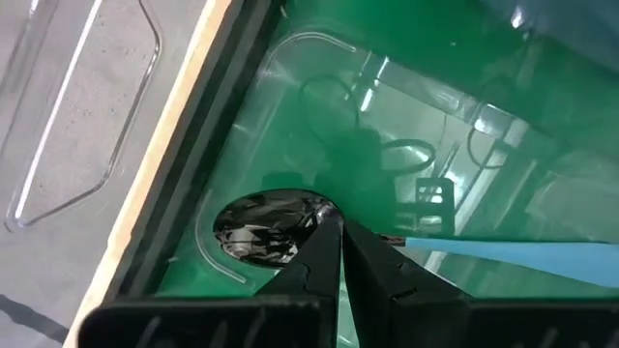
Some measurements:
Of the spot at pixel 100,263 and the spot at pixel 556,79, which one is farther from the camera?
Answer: spot at pixel 100,263
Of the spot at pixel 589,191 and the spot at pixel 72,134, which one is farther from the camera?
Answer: spot at pixel 72,134
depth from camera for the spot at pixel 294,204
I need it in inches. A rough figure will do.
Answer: 6
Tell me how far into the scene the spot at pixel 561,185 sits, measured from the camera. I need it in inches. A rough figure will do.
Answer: 6
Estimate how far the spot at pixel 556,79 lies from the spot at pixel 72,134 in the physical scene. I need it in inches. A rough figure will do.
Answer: 10
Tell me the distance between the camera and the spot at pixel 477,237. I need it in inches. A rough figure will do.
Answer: 6
